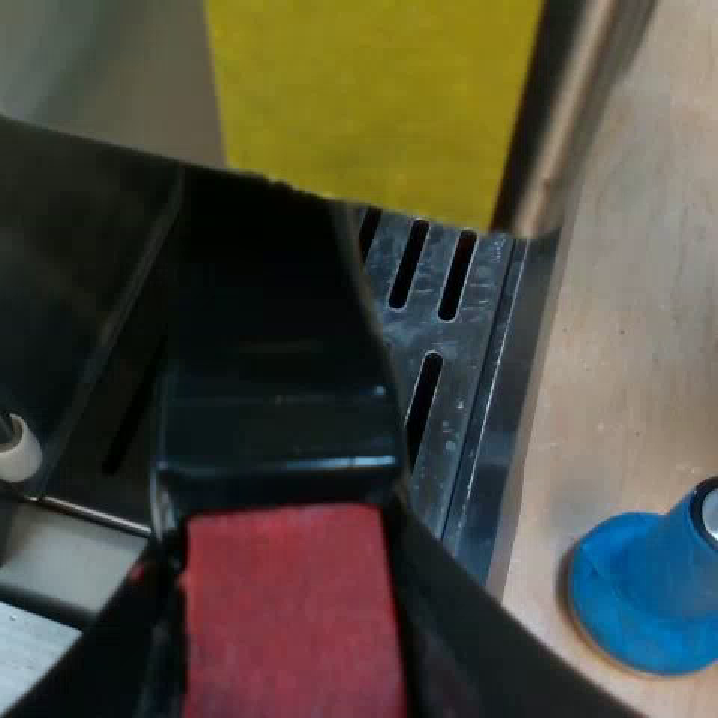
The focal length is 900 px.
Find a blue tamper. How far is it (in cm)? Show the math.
Pixel: (643, 572)
Endpoints: (643, 513), (643, 670)
Size in pixels = 670 - 513 = 157 px
Real size ≈ 4.7 cm
Distance from the camera = focal length · real size / size in pixels = 900 · 4.7 / 157 = 26.9 cm
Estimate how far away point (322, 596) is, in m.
0.08
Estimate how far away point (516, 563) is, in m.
0.30
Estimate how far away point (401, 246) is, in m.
0.29
